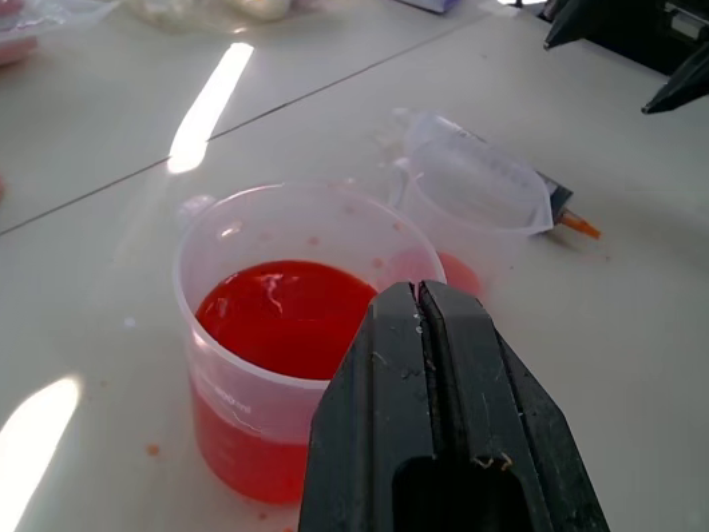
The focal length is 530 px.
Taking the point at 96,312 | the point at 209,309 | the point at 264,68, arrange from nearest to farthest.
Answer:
the point at 209,309 → the point at 96,312 → the point at 264,68

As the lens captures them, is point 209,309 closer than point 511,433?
No

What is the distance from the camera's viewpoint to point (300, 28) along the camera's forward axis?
557 millimetres

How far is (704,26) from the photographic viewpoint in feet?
0.864

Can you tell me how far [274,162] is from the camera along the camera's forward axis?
390 millimetres

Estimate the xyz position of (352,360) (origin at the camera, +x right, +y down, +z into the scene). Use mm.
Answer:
(0, 13, 71)

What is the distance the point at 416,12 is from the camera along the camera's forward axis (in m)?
0.662

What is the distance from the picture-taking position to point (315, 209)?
218 millimetres

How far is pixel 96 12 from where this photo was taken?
1.381 ft

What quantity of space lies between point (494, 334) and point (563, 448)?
0.058 ft

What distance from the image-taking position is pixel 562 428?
2.50 inches

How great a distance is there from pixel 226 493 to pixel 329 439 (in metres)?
0.187

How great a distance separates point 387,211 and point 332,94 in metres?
0.298

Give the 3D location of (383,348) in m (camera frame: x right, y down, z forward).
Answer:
(0.004, 0.011, 0.071)

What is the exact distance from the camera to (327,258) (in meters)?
0.230

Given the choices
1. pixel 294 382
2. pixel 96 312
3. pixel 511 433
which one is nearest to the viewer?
pixel 511 433

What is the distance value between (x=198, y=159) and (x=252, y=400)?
261mm

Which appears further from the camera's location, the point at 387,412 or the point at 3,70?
the point at 3,70

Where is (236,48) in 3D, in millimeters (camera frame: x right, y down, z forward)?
(-113, -208, 499)

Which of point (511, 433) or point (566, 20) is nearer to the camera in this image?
point (511, 433)

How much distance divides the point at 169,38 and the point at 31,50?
120 mm

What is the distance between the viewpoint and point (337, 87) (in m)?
0.485

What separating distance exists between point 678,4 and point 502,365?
0.299 metres
